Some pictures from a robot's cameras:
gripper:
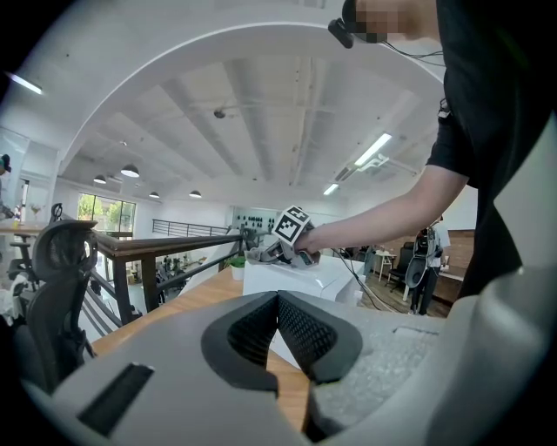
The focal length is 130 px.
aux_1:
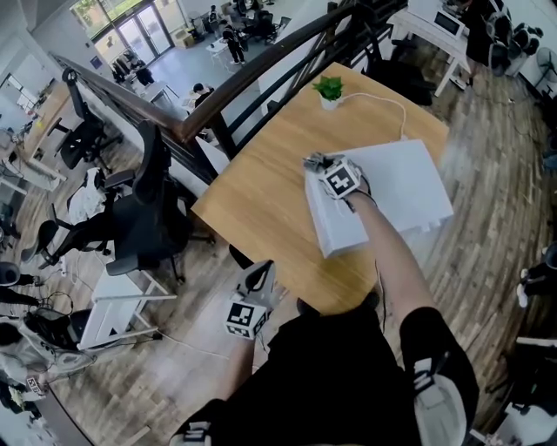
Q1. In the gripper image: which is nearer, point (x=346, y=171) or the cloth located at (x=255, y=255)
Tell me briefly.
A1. Going with the cloth located at (x=255, y=255).

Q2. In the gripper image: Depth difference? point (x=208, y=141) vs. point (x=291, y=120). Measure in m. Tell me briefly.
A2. It's 0.84 m farther away.

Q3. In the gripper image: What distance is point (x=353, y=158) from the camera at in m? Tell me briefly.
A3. Depth: 3.29 m.

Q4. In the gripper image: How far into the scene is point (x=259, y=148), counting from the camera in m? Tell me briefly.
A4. About 3.79 m.

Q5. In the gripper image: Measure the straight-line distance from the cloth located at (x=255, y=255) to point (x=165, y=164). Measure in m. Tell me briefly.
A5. Around 6.99 m.

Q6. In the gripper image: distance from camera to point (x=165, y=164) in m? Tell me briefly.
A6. The depth is 4.49 m.

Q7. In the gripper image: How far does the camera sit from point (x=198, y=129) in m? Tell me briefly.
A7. It's roughly 2.84 m from the lens.

